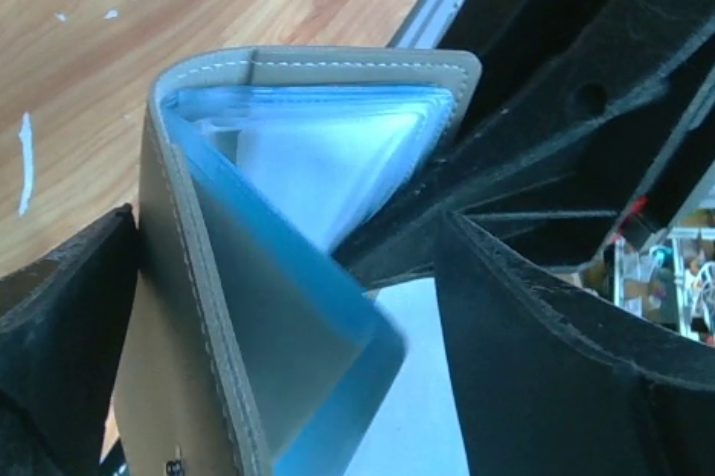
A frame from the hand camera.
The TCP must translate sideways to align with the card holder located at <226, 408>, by 0.8 centimetres to the left.
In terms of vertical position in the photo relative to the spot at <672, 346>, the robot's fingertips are further up.
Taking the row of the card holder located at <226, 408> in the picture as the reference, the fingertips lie above it.
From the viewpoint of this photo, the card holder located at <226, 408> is 9.2 centimetres away.
